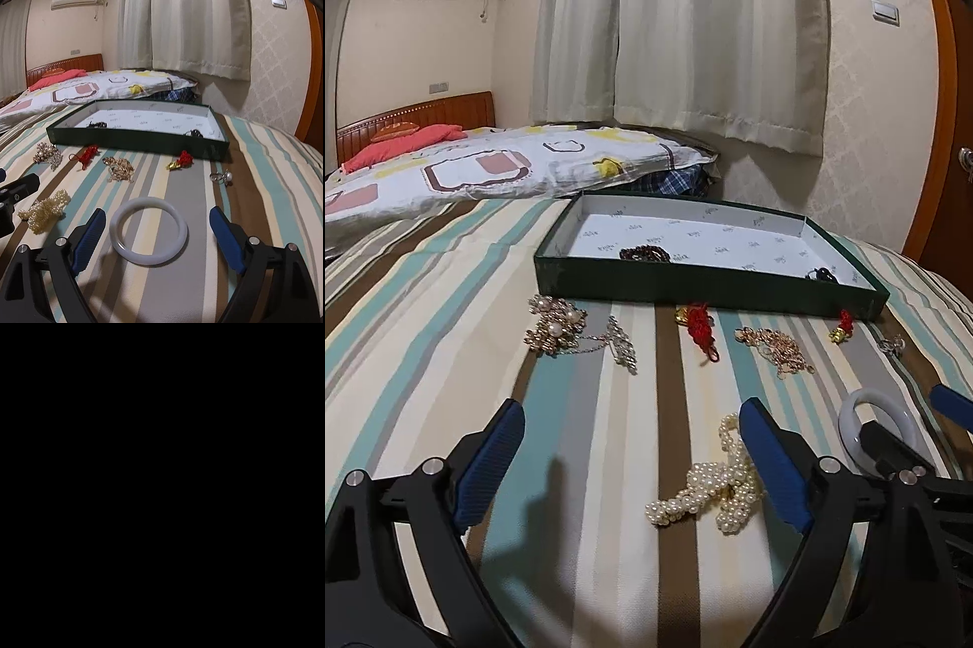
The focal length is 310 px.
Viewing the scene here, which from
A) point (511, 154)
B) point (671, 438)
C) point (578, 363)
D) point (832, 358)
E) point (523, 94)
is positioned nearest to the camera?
point (671, 438)

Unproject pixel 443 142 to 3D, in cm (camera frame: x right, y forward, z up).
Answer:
(-131.8, 139.9, 119.1)

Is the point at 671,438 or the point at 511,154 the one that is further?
the point at 511,154

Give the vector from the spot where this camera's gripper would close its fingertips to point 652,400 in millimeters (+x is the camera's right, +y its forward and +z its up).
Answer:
(9, 37, -9)

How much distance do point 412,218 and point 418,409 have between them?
48.2 centimetres

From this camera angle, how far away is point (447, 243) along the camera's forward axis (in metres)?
0.304

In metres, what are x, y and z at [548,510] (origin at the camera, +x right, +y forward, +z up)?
(-0.043, 0.111, -0.081)

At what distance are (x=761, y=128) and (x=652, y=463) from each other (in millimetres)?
991

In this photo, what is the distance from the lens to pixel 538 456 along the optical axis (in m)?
0.131

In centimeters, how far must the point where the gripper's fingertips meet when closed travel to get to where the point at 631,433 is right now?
2.8

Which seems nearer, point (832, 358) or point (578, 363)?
point (578, 363)

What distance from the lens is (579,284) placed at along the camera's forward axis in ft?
0.743

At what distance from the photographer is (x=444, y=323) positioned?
0.197 m

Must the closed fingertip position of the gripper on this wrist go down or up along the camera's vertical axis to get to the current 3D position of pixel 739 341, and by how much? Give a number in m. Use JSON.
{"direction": "up", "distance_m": 0.021}

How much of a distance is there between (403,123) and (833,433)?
250.2 centimetres

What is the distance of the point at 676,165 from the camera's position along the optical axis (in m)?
0.878

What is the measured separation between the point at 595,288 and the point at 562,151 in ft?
2.301

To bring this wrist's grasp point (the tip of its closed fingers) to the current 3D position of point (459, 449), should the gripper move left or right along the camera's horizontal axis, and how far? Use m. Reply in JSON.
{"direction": "left", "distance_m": 0.047}

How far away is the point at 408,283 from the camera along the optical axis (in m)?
0.232

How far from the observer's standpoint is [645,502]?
0.120 metres

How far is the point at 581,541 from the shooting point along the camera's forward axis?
0.102 m

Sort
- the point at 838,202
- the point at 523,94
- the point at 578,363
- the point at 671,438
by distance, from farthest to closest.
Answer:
the point at 523,94 → the point at 838,202 → the point at 578,363 → the point at 671,438

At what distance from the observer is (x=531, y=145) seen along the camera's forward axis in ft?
2.402

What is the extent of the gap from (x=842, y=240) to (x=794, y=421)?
0.416 metres

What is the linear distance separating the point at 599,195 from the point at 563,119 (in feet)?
4.120

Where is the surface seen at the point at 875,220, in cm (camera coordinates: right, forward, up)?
(69.3, 70.9, 31.0)

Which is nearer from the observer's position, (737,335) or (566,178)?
(737,335)
